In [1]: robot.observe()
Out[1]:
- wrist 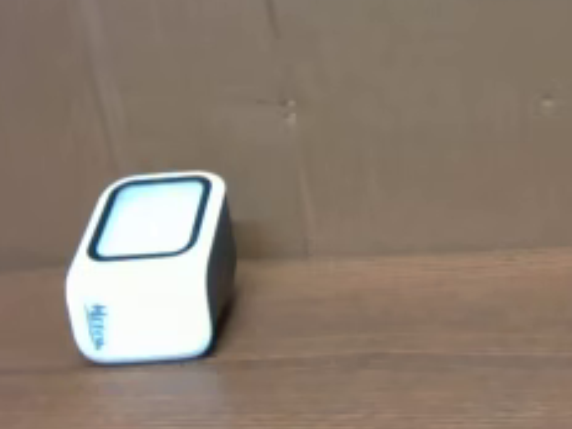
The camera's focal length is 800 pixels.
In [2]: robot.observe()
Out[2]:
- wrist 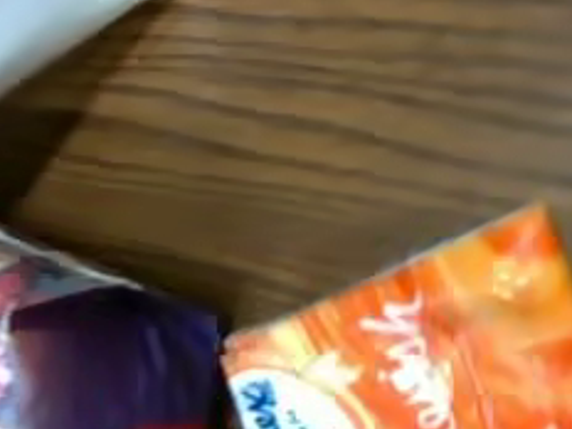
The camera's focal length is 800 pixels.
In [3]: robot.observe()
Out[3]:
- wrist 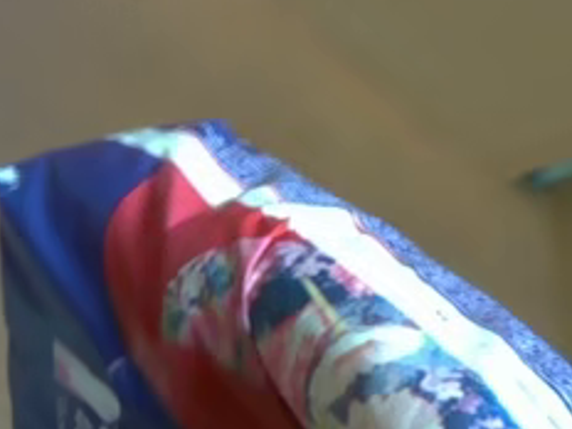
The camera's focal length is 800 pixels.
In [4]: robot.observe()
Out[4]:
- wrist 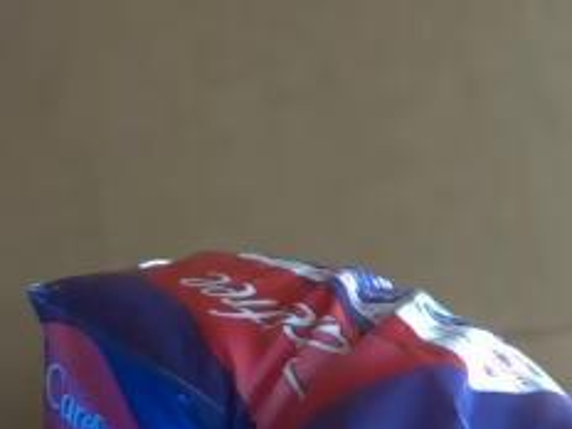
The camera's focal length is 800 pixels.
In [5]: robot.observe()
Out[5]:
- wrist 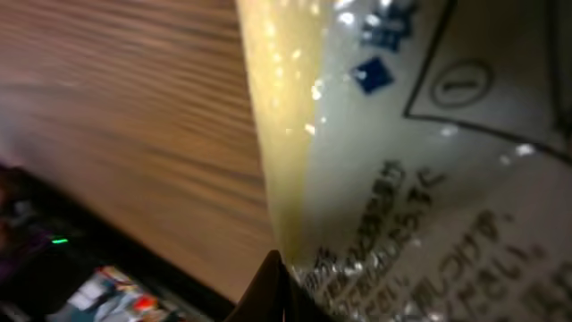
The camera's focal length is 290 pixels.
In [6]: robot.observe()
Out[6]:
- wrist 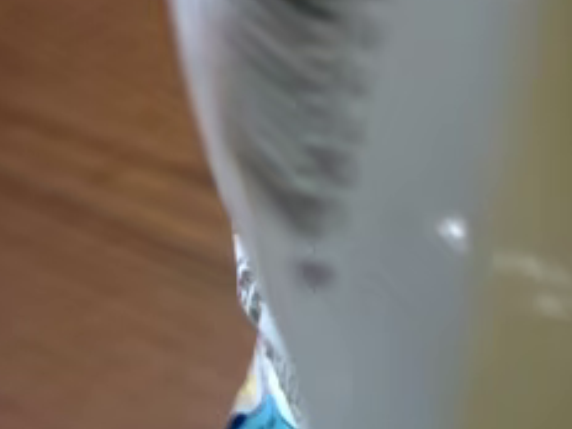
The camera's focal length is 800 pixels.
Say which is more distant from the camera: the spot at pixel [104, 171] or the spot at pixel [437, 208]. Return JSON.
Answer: {"estimate": "spot at pixel [104, 171]"}
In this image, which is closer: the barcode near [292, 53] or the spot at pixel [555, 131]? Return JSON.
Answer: {"estimate": "spot at pixel [555, 131]"}
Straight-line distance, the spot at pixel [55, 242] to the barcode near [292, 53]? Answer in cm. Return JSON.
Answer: {"estimate_cm": 10.5}
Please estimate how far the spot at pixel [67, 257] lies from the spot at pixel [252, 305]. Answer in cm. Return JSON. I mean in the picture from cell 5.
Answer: {"estimate_cm": 31.8}
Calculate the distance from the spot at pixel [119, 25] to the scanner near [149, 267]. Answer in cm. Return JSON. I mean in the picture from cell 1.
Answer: {"estimate_cm": 21.2}
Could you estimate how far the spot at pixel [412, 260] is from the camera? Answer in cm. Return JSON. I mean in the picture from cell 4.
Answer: {"estimate_cm": 25.5}
